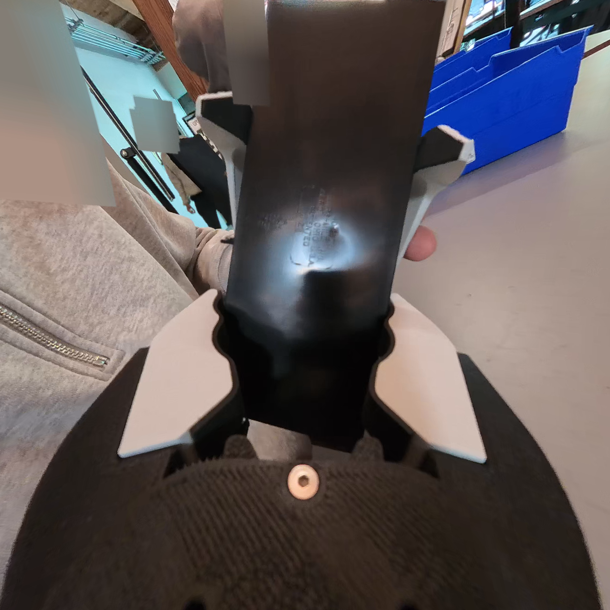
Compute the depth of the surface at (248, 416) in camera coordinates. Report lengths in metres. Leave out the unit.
0.120
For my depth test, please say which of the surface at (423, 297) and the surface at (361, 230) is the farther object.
surface at (423, 297)
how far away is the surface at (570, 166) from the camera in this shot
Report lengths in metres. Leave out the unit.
0.288
